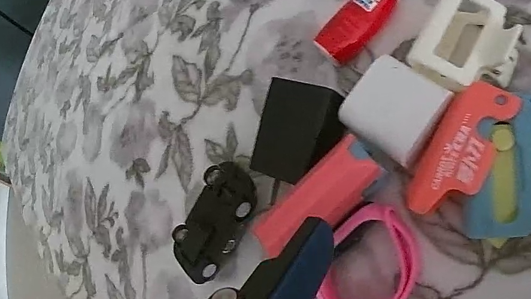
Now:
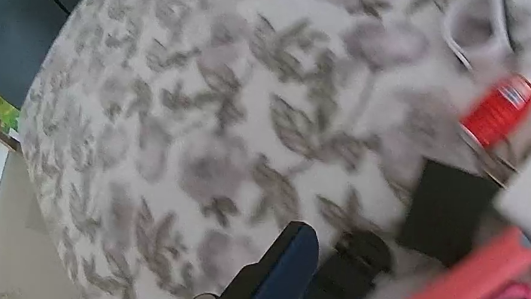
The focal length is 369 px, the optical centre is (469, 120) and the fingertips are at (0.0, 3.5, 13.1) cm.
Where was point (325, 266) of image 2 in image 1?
[198, 202]
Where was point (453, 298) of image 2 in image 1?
[284, 219]
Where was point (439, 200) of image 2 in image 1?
[281, 118]
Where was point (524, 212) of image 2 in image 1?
[367, 120]
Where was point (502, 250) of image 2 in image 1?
[333, 161]
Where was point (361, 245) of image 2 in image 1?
[227, 176]
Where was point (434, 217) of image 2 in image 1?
[281, 137]
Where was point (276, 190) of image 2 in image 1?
[174, 141]
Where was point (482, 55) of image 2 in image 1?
out of view
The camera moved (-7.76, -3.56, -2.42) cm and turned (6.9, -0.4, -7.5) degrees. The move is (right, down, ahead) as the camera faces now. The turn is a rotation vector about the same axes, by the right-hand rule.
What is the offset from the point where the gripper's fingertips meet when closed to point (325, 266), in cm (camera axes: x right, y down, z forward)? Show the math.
Match in image 1: (198, 202)
Lens distortion: too large to triangulate
Estimated depth ~ 18.3 cm
Right of the camera ~ -8.0 cm
Down from the camera ~ 8.1 cm
Offset = (right, down, depth) - fingertips = (-8.0, 8.1, 18.3) - (0.0, 3.5, 13.1) = (-8.0, 4.6, 5.2) cm
Is that point where the fingertips would close? no
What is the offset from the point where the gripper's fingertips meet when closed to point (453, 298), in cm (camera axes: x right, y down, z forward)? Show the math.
Match in image 1: (284, 219)
Lens distortion: too large to triangulate
Estimated depth ~ 16.3 cm
Right of the camera ~ -0.7 cm
Down from the camera ~ 8.6 cm
Offset = (right, down, depth) - fingertips = (-0.7, 8.6, 16.3) - (0.0, 3.5, 13.1) = (-0.7, 5.1, 3.2) cm
Is that point where the fingertips would close? no
